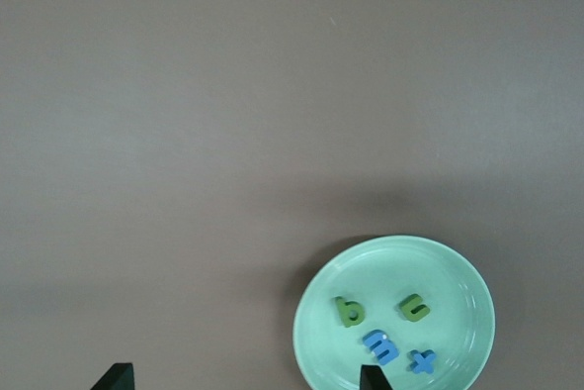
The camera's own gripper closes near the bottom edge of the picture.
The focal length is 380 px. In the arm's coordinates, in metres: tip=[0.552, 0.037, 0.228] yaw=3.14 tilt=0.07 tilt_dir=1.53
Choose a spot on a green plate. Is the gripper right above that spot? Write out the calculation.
Green plate: at (380, 271)
Going straight down, the gripper lands at: (261, 265)
Gap right in the picture ≈ 0.123 m
Gap up in the picture ≈ -0.008 m
Picture right, in the arm's axes = (cos(yaw), sin(yaw)) = (cos(3.14), sin(3.14)) = (-1.000, 0.002)
Picture up, in the arm's axes = (-sin(yaw), cos(yaw)) = (-0.002, -1.000)
Move = gap right · picture right + gap up · picture up = 0.123 · (-1.000, 0.002) + (-0.008) · (-0.002, -1.000) = (-0.123, 0.008) m
Goal = tip + move = (0.552, 0.037) + (-0.123, 0.008) = (0.429, 0.045) m
Distance to move = √((-0.123)² + 0.008²) = 0.123 m
Lined up (within 0.02 m)? 0.123 ≥ 0.02, so no
